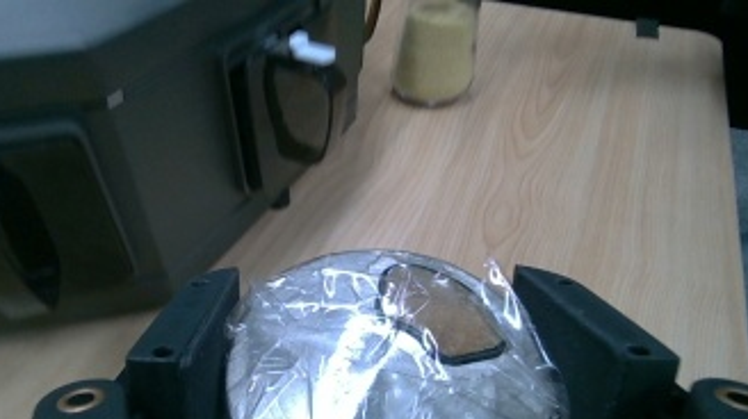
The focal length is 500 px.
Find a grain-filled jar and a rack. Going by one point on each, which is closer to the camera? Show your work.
Grain-filled jar: pixel (434, 46), depth ≈ 43.6 cm
Rack: pixel (69, 146), depth ≈ 19.9 cm
Depths: 19.9 < 43.6
Closer to the camera: rack
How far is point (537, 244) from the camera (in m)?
0.349
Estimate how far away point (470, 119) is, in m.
0.476
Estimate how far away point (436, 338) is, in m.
0.084
